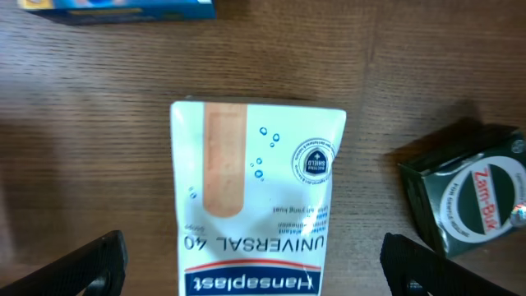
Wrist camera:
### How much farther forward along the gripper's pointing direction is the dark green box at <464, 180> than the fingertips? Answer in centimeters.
The dark green box at <464, 180>: 6.0cm.

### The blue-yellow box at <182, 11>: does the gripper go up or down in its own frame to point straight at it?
Go up.

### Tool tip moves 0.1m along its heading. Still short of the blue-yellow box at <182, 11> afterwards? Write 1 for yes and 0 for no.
0

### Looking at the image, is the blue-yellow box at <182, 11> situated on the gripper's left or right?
Going by the photo, left.

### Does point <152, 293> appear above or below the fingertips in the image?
In the image, point <152, 293> is below the fingertips.

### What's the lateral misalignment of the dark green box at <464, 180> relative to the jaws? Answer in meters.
0.118m to the right, more or less.

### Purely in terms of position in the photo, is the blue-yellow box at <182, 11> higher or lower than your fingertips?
The blue-yellow box at <182, 11> is higher in the photo.

